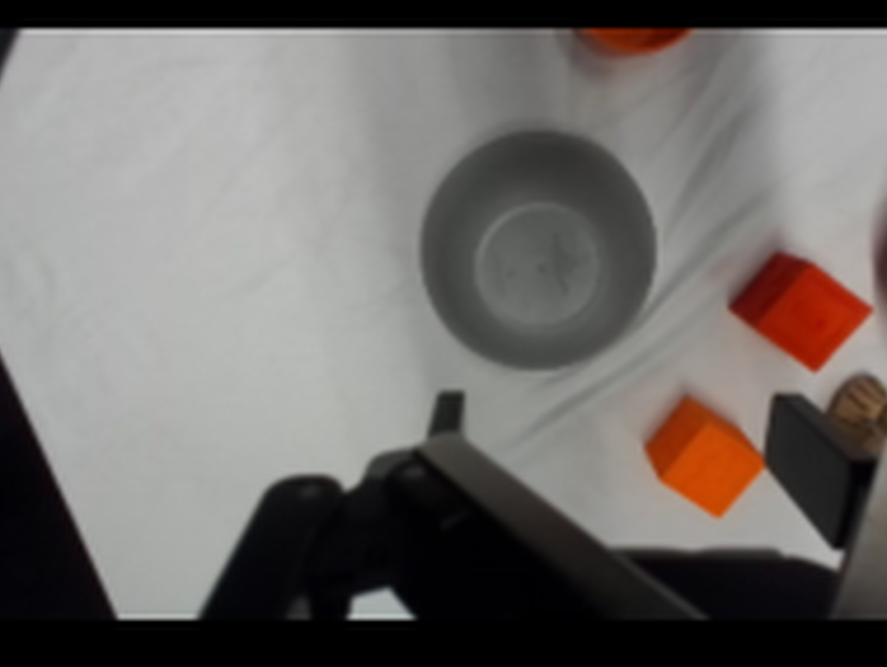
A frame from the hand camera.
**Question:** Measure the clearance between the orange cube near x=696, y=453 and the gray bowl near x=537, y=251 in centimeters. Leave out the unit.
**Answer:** 8

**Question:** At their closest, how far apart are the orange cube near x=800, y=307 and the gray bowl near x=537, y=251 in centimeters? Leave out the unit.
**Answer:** 7

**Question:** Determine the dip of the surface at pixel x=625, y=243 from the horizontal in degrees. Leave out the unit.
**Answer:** 33

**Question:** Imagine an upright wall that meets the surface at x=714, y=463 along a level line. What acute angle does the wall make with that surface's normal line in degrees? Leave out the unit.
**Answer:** 3

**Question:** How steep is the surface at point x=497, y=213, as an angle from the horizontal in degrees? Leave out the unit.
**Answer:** 23

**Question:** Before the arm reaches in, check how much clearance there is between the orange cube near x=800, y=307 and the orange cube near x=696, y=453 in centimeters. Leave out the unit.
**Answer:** 6

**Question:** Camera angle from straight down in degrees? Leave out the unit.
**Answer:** 16

